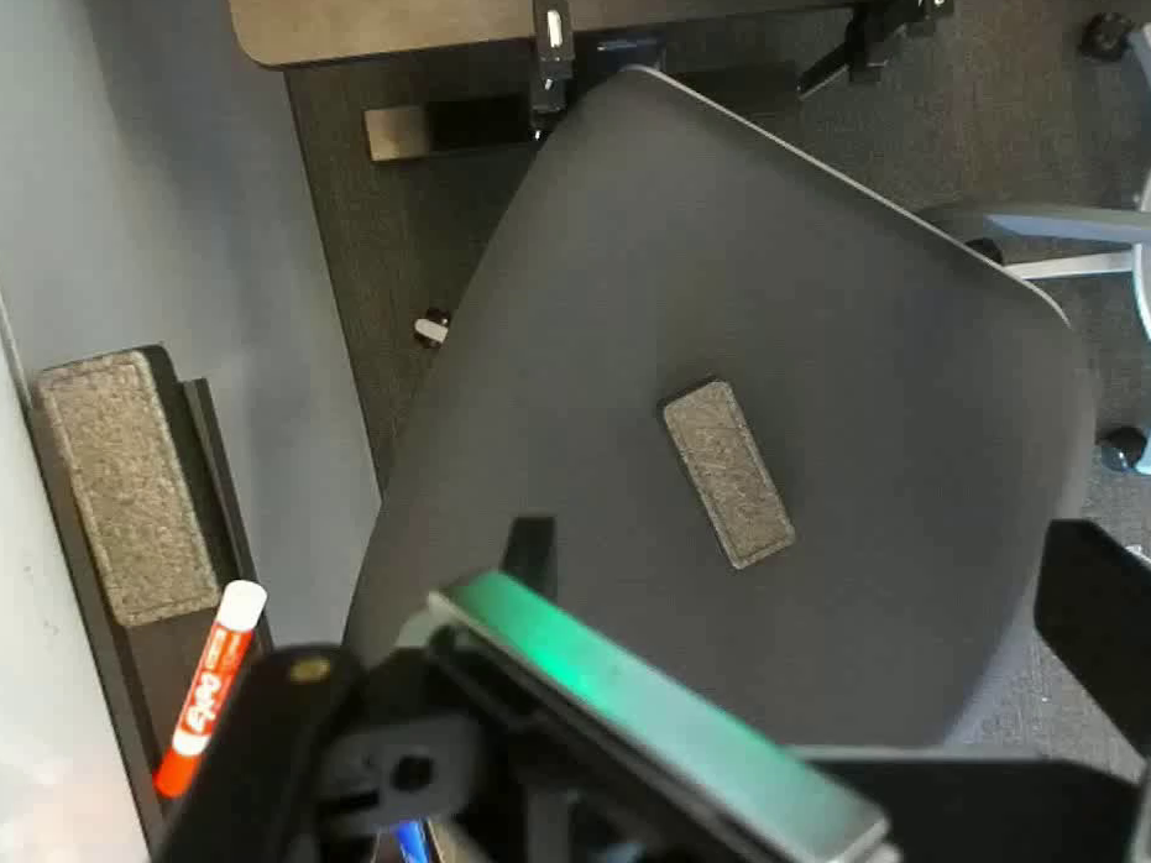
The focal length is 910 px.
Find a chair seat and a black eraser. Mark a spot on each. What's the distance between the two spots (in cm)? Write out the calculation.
Chair seat: pixel (823, 281), depth: about 61.4 cm
Black eraser: pixel (728, 474), depth: about 63.3 cm
Difference in the image plane: about 14.6 cm
Depth difference = 63.3 - 61.4 = 1.9 cm
Distance = sqrt(difference in the image plane^2 + depth difference^2) = sqrt(14.6^2 + 1.9^2) = 14.7 cm
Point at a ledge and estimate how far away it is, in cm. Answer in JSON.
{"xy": [158, 659], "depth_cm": 45.3}
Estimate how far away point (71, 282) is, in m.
0.508
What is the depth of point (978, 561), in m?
0.649
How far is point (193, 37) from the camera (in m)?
0.844
